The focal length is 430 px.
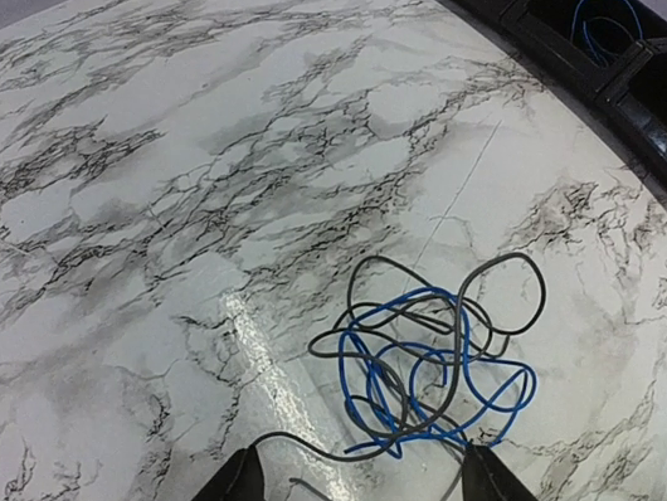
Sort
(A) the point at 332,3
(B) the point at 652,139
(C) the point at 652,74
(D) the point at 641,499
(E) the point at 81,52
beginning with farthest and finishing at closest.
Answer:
(A) the point at 332,3 > (E) the point at 81,52 > (C) the point at 652,74 > (B) the point at 652,139 > (D) the point at 641,499

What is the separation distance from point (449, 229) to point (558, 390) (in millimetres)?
108

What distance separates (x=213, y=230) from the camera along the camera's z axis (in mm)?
226

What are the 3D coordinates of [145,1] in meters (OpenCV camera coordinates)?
(-0.204, -0.263, 0.371)

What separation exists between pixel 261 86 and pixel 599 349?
28.3 centimetres

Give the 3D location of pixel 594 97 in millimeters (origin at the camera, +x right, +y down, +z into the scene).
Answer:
(211, -125, 285)

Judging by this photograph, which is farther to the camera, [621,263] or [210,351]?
[621,263]

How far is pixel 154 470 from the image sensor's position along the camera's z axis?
0.522 feet

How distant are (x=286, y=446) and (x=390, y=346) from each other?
0.07m

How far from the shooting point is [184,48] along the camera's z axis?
319 millimetres

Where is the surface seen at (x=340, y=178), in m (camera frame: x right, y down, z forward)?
(0.004, -0.043, 0.250)

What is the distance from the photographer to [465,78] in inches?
12.54

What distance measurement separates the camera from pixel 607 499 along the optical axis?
6.15 inches

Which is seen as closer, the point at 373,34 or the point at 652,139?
the point at 652,139

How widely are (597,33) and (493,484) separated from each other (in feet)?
1.67

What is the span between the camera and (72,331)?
7.43 inches

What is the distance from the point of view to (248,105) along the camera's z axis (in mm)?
281

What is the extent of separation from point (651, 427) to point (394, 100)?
273 mm

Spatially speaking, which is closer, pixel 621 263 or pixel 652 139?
pixel 621 263

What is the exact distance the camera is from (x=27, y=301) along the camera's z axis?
0.638 ft

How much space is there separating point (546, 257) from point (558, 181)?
0.07m

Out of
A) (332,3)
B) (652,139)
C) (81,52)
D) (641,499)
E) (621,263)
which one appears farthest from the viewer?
(332,3)

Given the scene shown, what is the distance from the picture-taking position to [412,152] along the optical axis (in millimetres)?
266
